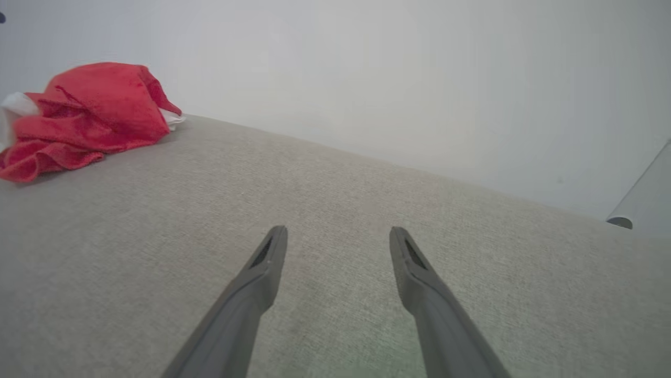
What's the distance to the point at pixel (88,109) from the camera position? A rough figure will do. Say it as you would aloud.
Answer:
eleven inches
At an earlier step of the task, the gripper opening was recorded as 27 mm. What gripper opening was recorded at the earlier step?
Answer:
The recorded gripper opening was 27 mm.
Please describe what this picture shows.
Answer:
Two dark gripper fingers extend over a plain greyish surface, with a crumpled red and white piece of fabric at the left and a pale wall behind.
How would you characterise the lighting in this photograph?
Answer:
Dim and fairly even
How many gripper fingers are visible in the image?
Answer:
Two fingers
